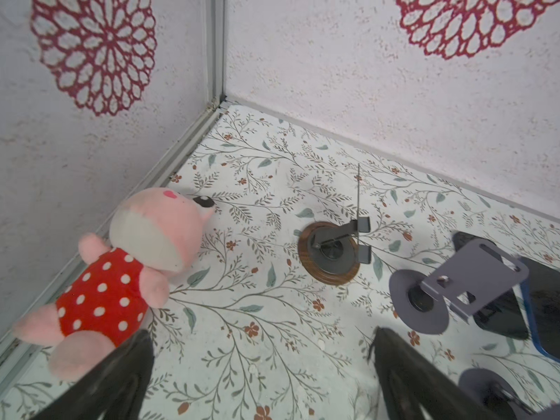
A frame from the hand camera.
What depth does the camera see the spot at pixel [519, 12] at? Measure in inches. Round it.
About 14 in from the camera.
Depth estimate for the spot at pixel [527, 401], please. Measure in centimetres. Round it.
30 cm.
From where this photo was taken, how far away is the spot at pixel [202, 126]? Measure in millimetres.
I'd say 466 mm.
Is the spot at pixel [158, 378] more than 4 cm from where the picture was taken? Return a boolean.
True
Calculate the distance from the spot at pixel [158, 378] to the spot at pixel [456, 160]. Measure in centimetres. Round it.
approx 63 cm
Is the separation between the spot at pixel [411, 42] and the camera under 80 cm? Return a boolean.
True
